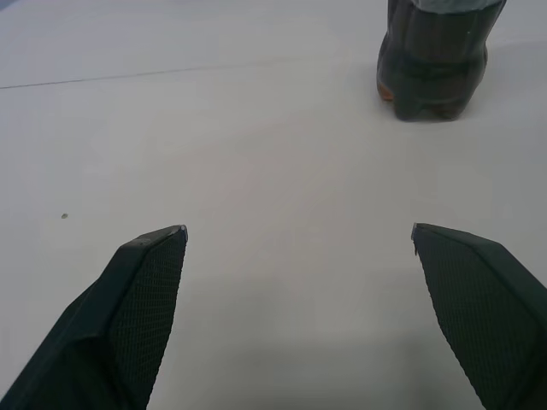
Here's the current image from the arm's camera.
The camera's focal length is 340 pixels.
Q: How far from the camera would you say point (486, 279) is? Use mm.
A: approximately 69 millimeters
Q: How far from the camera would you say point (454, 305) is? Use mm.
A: approximately 80 millimeters
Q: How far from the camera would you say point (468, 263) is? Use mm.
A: approximately 75 millimeters
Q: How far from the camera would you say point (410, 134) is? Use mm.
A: approximately 216 millimeters
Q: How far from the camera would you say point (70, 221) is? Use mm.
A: approximately 198 millimeters
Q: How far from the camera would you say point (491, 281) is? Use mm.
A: approximately 68 millimeters
